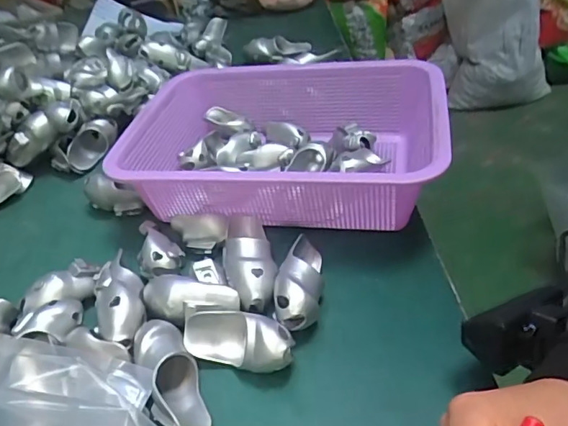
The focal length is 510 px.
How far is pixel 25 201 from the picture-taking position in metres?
0.555

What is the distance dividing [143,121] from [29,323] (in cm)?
24.4

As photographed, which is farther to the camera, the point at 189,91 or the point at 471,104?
the point at 471,104

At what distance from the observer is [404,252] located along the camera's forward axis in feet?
1.429

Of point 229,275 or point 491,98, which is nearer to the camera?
point 229,275

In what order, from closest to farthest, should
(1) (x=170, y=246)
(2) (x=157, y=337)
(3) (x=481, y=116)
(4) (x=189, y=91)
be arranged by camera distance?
(2) (x=157, y=337) < (1) (x=170, y=246) < (4) (x=189, y=91) < (3) (x=481, y=116)

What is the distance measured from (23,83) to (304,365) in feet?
1.448

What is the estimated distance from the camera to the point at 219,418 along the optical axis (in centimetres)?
33.9

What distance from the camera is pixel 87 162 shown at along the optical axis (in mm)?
598

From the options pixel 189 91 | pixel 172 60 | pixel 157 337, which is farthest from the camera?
pixel 172 60

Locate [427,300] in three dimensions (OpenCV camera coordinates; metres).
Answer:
(0.112, 0.068, 0.398)

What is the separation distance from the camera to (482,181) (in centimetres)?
167.3

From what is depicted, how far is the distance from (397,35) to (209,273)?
2.137 m

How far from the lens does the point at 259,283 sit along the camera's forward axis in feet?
1.266

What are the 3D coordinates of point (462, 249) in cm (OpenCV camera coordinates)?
(52.5, 10.7, 150.9)

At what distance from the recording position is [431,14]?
7.817ft

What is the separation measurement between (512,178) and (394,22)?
0.981 metres

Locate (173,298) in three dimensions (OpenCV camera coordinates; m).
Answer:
(-0.083, 0.064, 0.377)

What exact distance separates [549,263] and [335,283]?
1.296 m

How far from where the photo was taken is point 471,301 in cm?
142.4

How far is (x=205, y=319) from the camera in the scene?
36.3cm

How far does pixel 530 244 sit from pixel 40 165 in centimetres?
139.2

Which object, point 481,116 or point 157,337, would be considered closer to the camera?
point 157,337
